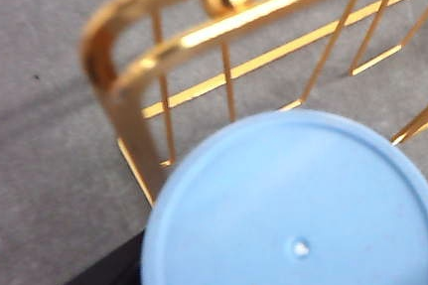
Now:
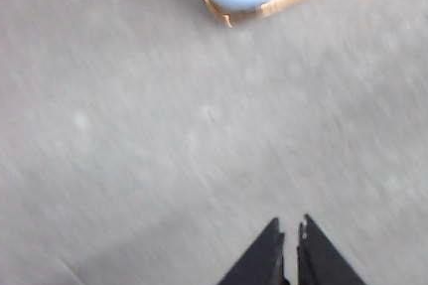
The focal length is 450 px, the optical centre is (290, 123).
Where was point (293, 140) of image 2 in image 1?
out of view
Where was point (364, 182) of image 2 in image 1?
out of view
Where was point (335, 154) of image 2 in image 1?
out of view
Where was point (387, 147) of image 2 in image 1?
out of view
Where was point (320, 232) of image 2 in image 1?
on the gripper
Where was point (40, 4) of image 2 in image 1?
out of view
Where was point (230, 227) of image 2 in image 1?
out of view
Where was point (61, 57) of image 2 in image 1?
out of view
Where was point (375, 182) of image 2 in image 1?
out of view
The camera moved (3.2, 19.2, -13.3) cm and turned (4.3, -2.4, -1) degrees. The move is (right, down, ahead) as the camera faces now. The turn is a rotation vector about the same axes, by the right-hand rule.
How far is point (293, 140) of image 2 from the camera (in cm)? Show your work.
Same point in image 1: out of view, so can't triangulate
Estimated depth ~ 30.1 cm
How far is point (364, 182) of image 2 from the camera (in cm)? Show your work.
Same point in image 1: out of view, so can't triangulate
Estimated depth ~ 29.2 cm
